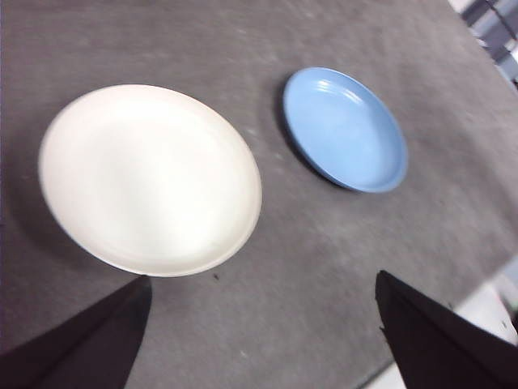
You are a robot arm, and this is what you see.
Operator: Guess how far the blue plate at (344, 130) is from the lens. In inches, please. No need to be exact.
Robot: Somewhere near 21 inches.
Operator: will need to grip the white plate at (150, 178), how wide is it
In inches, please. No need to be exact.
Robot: About 8 inches across.
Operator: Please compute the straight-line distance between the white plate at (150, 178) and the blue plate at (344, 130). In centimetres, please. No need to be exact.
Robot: ~30 centimetres
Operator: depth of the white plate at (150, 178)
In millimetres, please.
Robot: Roughly 370 millimetres from the viewpoint.
